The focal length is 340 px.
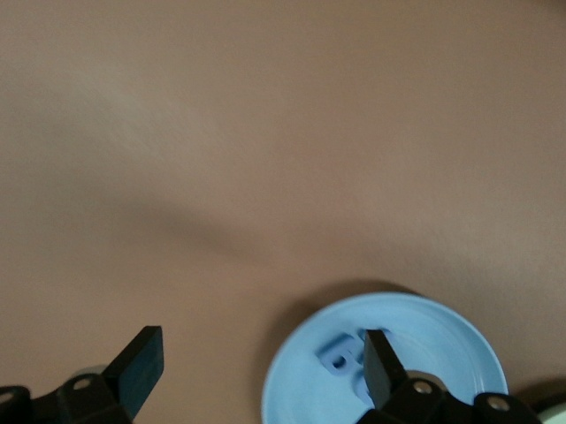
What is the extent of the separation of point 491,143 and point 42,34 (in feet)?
1.227

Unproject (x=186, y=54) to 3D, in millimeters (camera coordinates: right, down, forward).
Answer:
(-80, -130, 275)

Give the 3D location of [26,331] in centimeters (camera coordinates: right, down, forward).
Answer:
(-22.7, 10.2, 29.9)

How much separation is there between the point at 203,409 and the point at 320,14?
1.143 ft

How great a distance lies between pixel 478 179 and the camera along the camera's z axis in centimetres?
27.9

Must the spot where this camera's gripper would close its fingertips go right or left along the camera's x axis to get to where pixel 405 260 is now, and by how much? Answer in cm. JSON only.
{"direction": "right", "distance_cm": 11.0}

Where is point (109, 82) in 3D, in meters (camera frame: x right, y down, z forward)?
(-0.144, -0.109, 0.278)

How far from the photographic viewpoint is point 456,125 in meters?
0.275

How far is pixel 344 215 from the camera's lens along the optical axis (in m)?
0.284

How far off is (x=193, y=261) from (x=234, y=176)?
0.265 ft

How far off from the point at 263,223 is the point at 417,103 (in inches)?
6.23

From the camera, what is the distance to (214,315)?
0.964 ft

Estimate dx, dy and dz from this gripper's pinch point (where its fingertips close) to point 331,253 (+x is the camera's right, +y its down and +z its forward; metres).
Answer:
(0.048, -0.030, 0.122)

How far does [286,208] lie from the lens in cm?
28.4

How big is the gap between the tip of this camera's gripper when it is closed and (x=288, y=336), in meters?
0.137

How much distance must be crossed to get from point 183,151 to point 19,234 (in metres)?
0.160

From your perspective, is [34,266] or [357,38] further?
[34,266]

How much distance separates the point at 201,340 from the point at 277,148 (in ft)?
0.580

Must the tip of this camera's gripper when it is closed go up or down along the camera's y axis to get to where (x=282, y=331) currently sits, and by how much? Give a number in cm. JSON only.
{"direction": "down", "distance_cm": 3.7}

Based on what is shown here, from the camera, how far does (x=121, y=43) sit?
0.901 feet

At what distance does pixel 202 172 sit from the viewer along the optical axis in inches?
11.14

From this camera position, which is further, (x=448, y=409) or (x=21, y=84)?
(x=21, y=84)

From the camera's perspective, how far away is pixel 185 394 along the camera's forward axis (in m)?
0.301

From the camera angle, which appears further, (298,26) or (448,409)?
(298,26)

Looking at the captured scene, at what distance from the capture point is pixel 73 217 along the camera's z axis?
0.288 meters

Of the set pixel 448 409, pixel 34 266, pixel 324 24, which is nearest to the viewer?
pixel 448 409

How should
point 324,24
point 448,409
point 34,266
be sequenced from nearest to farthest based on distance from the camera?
point 448,409
point 324,24
point 34,266
